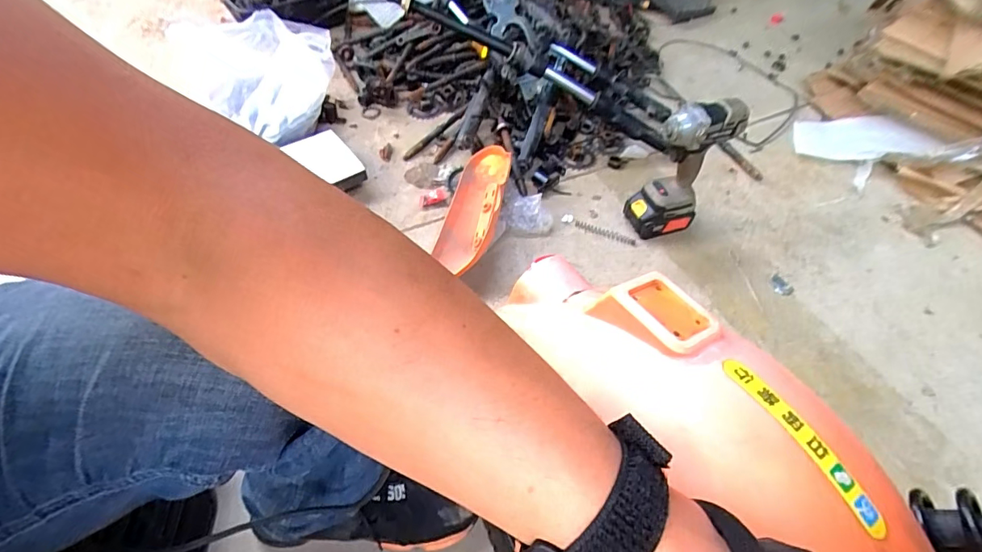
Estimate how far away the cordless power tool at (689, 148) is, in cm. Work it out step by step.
Edges: (719, 99), (640, 238)
Physical size across the line of sight ≈ 27.5 cm
Size in the image = sqrt((719 - 640)^2 + (238 - 99)^2) = 160 px
Focal length ≈ 470 px
Distance = focal length * physical size / size in the image = 470 * 27.5 / 160 = 80.8 cm
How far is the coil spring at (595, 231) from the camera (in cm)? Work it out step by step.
Edges: (561, 216), (636, 245)
Physical size across the line of sight ≈ 15.1 cm
Size in the image = sqrt((636 - 561)^2 + (245 - 216)^2) = 80 px
Distance = focal length * physical size / size in the image = 470 * 15.1 / 80 = 88.7 cm
